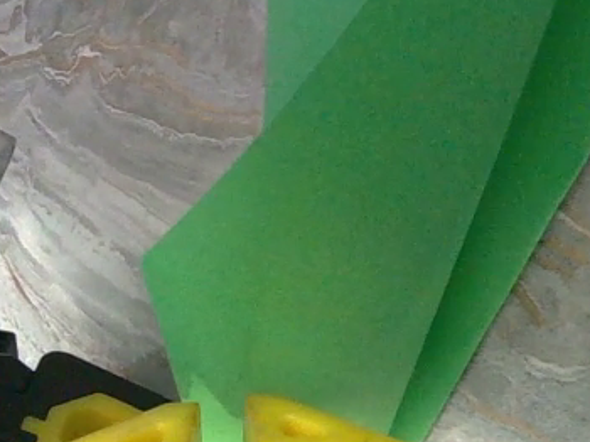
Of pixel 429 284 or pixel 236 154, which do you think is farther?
pixel 236 154

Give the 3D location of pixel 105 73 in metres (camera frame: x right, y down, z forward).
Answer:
(-0.052, -0.041, 0.176)

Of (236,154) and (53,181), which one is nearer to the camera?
(236,154)

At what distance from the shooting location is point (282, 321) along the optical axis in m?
0.101

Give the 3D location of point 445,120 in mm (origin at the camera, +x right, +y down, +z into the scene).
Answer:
(23, -15, 102)

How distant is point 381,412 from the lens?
0.116 m

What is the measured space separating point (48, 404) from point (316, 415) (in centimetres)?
6.5

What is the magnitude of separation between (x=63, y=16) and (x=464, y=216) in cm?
13.9

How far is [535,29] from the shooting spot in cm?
9.8

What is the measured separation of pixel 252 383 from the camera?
10.3 cm

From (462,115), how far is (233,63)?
6.0cm

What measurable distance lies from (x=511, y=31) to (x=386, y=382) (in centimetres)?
5.9

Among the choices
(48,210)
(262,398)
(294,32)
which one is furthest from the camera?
(48,210)

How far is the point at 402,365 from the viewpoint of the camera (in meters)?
0.115

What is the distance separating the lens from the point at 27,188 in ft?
0.688

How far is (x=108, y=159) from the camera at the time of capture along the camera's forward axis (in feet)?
0.586

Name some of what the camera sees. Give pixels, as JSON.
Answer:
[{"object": "green paper", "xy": [400, 147]}]

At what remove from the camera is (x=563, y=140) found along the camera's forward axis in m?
0.100
